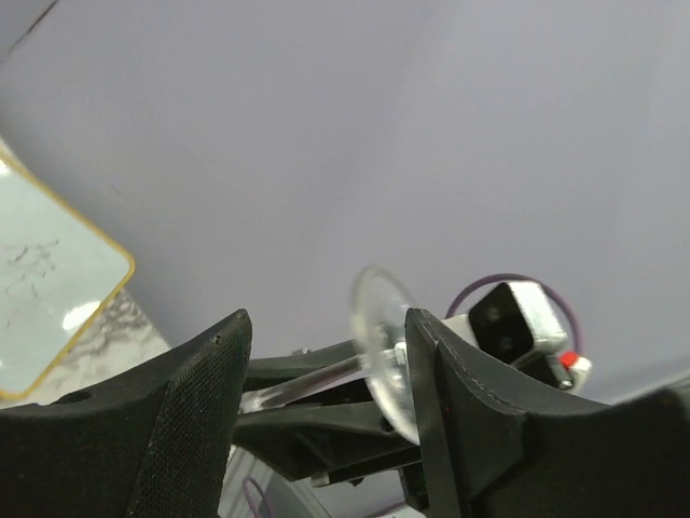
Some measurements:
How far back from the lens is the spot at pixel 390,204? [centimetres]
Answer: 65.9 cm
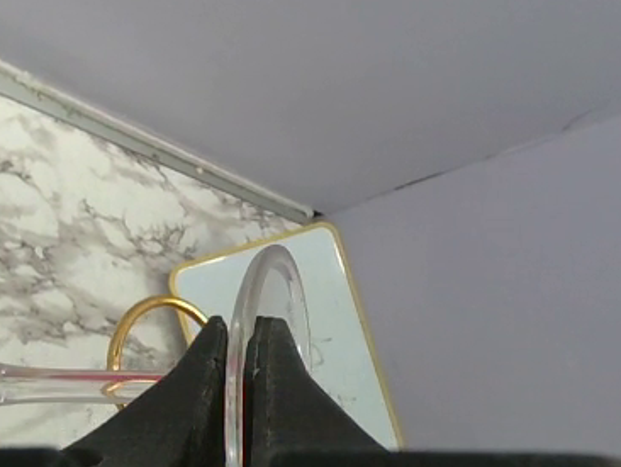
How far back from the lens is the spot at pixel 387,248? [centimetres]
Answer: 103.9 cm
